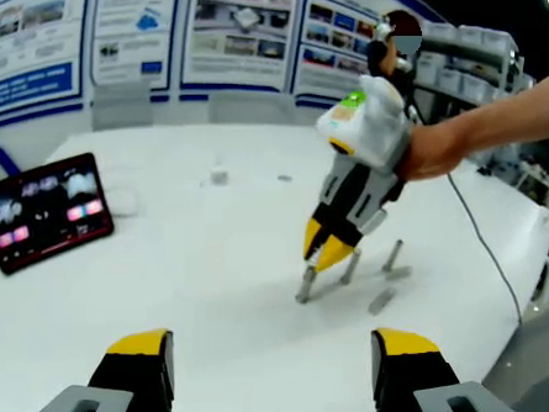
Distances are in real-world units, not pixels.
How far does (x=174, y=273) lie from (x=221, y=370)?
0.155 meters

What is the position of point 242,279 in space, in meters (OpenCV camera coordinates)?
(-0.043, 0.099, 0.342)

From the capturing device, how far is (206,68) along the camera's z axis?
1887 millimetres

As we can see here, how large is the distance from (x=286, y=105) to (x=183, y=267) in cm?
105.3

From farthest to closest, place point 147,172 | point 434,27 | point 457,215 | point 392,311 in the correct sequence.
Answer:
point 434,27
point 457,215
point 147,172
point 392,311

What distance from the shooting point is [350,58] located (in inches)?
91.65

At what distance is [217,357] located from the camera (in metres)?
0.236

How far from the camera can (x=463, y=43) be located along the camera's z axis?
5.237 ft

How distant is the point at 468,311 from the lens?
0.317 metres

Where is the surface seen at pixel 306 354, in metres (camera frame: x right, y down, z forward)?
(0.036, 0.162, 0.253)

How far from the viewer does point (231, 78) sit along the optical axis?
79.47 inches

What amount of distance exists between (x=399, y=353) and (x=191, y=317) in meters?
0.254

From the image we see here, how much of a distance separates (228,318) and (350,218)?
0.584ft

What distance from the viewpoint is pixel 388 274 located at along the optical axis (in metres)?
0.387

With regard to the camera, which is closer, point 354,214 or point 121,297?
point 354,214

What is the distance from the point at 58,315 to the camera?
220 millimetres

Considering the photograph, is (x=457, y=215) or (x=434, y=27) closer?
(x=457, y=215)

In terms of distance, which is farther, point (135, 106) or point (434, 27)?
point (434, 27)

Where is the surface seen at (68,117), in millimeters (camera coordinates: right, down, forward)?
(-1679, -736, 1567)

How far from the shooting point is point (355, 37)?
2.209 meters

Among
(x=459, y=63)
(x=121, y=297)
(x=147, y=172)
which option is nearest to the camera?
(x=121, y=297)

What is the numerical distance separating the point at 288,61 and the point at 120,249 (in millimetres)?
2276

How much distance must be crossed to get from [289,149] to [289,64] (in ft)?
5.528
